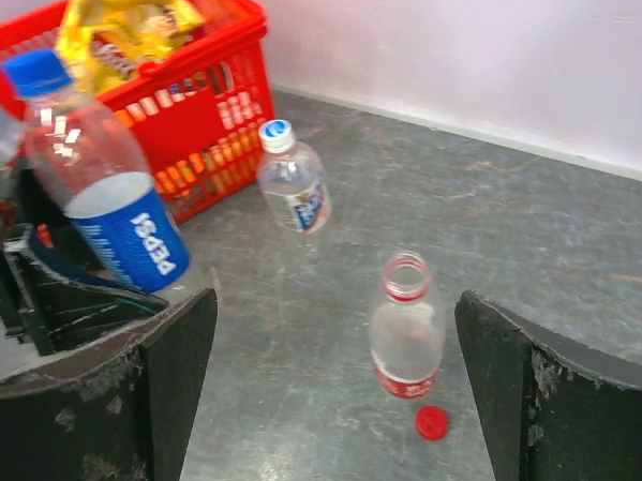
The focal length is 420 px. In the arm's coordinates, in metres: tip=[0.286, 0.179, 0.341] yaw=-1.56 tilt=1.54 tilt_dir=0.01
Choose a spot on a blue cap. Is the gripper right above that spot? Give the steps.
Blue cap: at (36, 71)
Spot straight below the gripper: (390, 466)
Gap right in the picture ≈ -0.167 m
Gap up in the picture ≈ 0.152 m
Picture right, in the arm's axes = (cos(yaw), sin(yaw)) = (cos(-1.56), sin(-1.56)) = (0.011, -1.000)
Picture up, in the arm's axes = (-sin(yaw), cos(yaw)) = (1.000, 0.011)
Move = gap right * picture right + gap up * picture up = -0.167 * (0.011, -1.000) + 0.152 * (1.000, 0.011) = (0.150, 0.169) m
Target = tip + move = (0.286, 0.179) + (0.150, 0.169) = (0.436, 0.348) m
Distance to move = sqrt(0.150^2 + 0.169^2) = 0.226 m
Lined up (within 0.02 m)? 0.226 >= 0.02, so no
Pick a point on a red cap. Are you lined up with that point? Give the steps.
Red cap: at (432, 423)
Spot straight below the gripper: (390, 466)
Gap right in the picture ≈ 0.044 m
Gap up in the picture ≈ 0.035 m
Picture right, in the arm's axes = (cos(yaw), sin(yaw)) = (cos(-1.56), sin(-1.56)) = (0.011, -1.000)
Picture up, in the arm's axes = (-sin(yaw), cos(yaw)) = (1.000, 0.011)
Move = gap right * picture right + gap up * picture up = 0.044 * (0.011, -1.000) + 0.035 * (1.000, 0.011) = (0.035, -0.044) m
Target = tip + move = (0.286, 0.179) + (0.035, -0.044) = (0.321, 0.135) m
Distance to move = sqrt(0.035^2 + (-0.044)^2) = 0.056 m
Lined up (within 0.02 m)? 0.056 >= 0.02, so no
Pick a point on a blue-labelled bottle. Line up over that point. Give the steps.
Blue-labelled bottle: at (87, 159)
Spot straight below the gripper: (390, 466)
Gap right in the picture ≈ -0.163 m
Gap up in the picture ≈ 0.132 m
Picture right, in the arm's axes = (cos(yaw), sin(yaw)) = (cos(-1.56), sin(-1.56)) = (0.011, -1.000)
Picture up, in the arm's axes = (-sin(yaw), cos(yaw)) = (1.000, 0.011)
Move = gap right * picture right + gap up * picture up = -0.163 * (0.011, -1.000) + 0.132 * (1.000, 0.011) = (0.130, 0.164) m
Target = tip + move = (0.286, 0.179) + (0.130, 0.164) = (0.416, 0.343) m
Distance to move = sqrt(0.130^2 + 0.164^2) = 0.209 m
Lined up already (within 0.02 m)? 0.209 >= 0.02, so no
